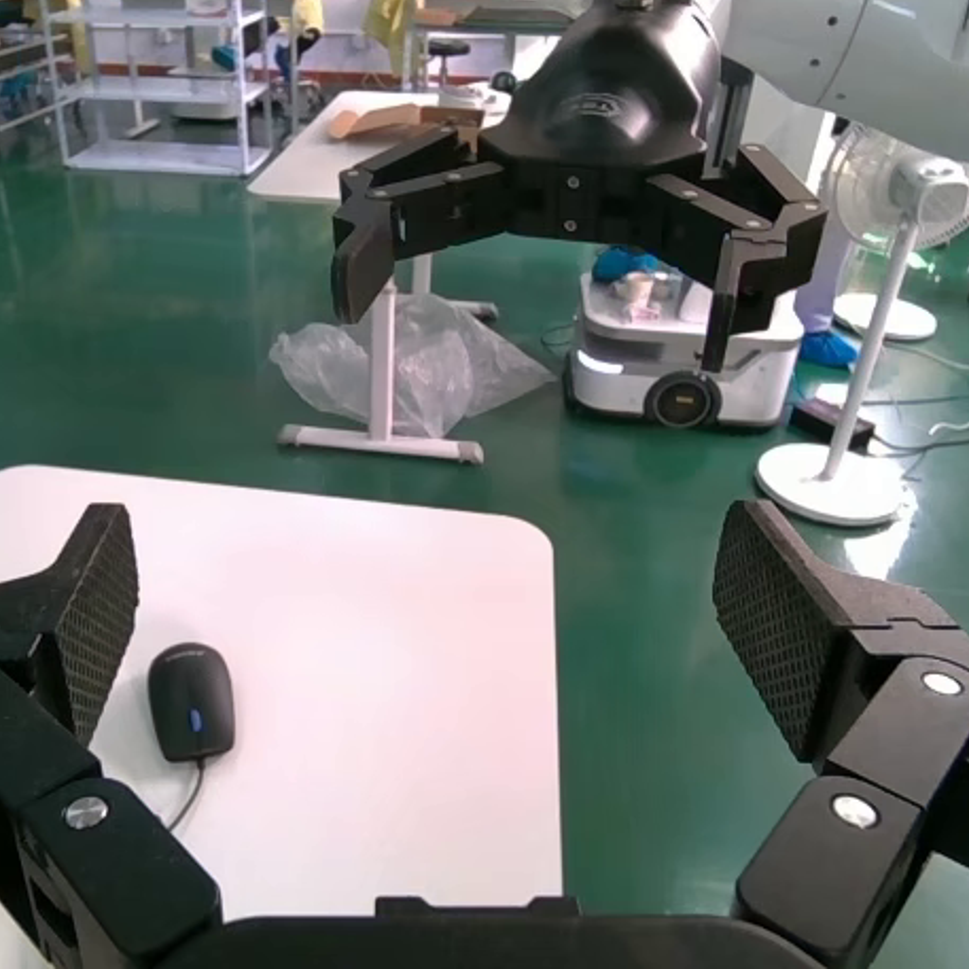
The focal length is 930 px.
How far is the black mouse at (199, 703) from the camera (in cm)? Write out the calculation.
True span ≈ 5.7 cm
Edge pixels: (149, 703), (232, 703)
Apparent span = 232 − 149 = 83 px
Depth = focal length × true span ÷ apparent span = 930 × 5.7 ÷ 83 = 63.9 cm
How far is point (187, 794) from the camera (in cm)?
62.9
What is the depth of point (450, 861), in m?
0.591
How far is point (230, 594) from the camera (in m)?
0.802
